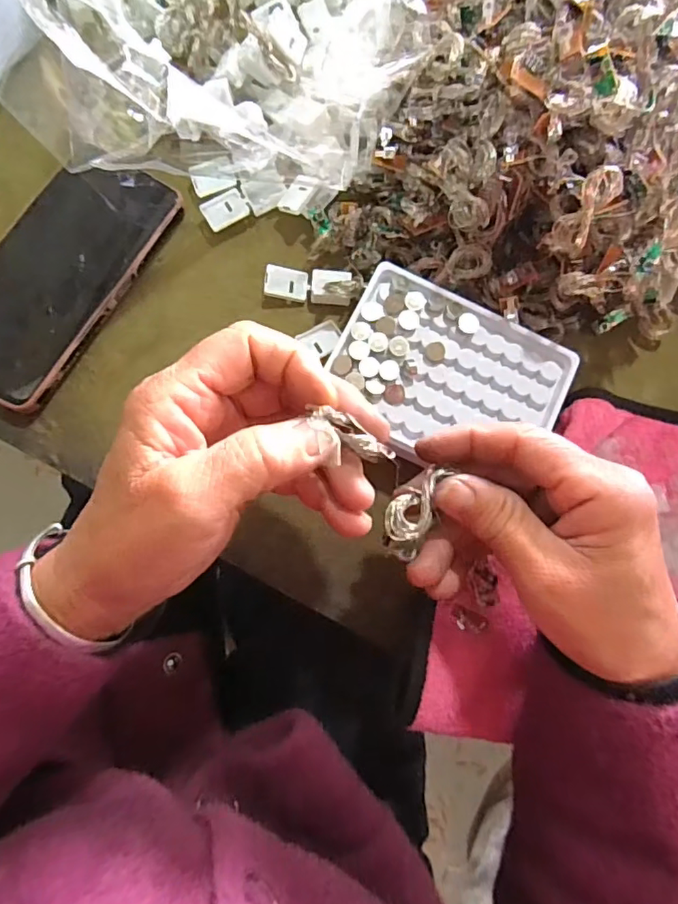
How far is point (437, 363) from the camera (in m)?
0.303
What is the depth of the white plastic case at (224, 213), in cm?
34.6
